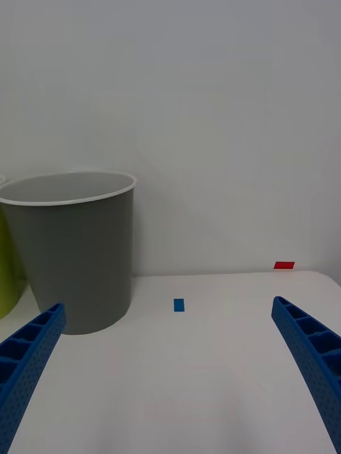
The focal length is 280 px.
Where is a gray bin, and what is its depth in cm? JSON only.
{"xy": [78, 242], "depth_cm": 37.4}
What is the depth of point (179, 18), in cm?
43.6
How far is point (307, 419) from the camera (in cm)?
31.9
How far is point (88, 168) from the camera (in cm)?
52.3
